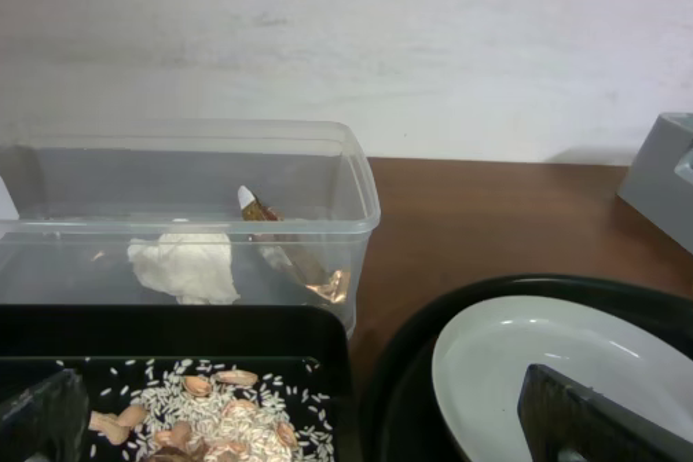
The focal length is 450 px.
1. how much left or right till im lined up with the plate located at (509,332)
Give it in cm.
right 15.5 centimetres
2. Tell me whether the jaws would still fall short of the plate located at (509,332) once pushed 10 centimetres along their axis. Answer yes or no.
yes
